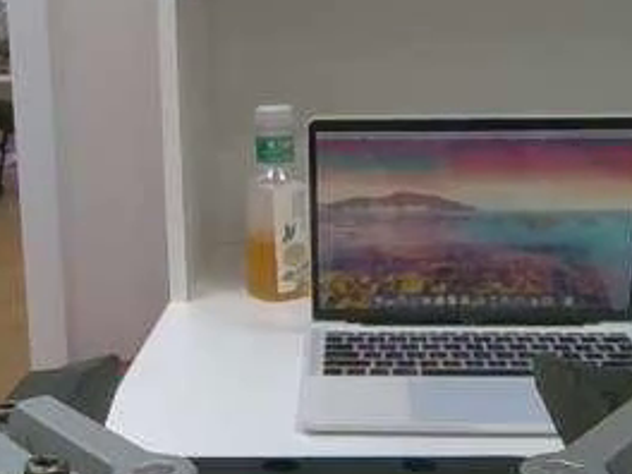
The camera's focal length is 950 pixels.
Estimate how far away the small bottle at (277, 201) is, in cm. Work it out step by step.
Actual size ≈ 20.3 cm
Edges: (277, 106), (277, 300)
Size in the image = 300 - 106 = 194 px
Distance = focal length · actual size / size in the image = 950 · 20.3 / 194 = 99.4 cm
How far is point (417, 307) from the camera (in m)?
0.880
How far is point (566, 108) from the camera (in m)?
1.153
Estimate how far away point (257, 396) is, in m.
0.764
